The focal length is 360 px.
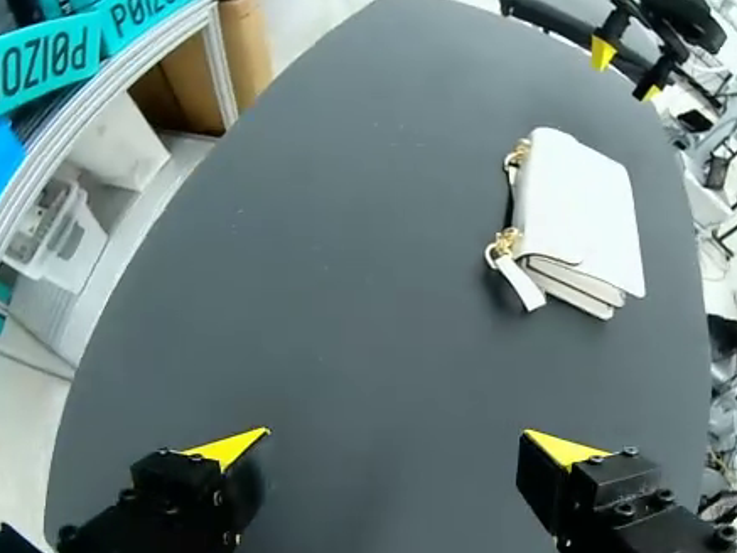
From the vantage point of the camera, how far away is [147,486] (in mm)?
64

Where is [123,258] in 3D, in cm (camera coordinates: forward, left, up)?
(100.6, 83.1, 8.2)

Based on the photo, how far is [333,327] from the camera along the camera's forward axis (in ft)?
0.959

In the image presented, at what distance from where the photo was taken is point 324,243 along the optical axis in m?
0.326

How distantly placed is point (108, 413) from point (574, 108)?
29.42 inches

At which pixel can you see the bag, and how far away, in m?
(577, 225), 0.289 m

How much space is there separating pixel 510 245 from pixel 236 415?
275mm

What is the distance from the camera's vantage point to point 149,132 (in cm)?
102.2

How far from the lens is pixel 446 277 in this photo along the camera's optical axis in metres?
0.320

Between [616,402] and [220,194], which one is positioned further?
[220,194]

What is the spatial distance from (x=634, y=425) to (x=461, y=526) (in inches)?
8.27

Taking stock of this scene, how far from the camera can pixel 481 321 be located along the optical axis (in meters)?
0.304

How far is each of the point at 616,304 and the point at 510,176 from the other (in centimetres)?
18.8

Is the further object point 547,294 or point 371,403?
point 547,294

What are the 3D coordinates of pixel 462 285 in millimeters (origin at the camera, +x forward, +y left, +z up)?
(318, -86, -8)

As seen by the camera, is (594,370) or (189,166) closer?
(594,370)

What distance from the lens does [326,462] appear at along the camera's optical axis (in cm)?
24.4

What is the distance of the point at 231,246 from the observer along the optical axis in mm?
320
